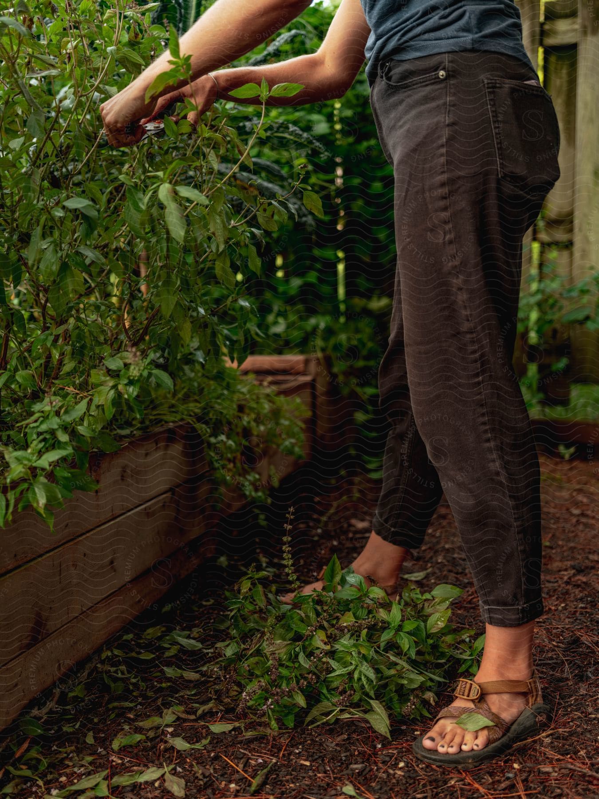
Prompt: Need to know how long the dark brown pants located at 463,310 is before moving on. Give it in feet.
Response: about 3.0 feet

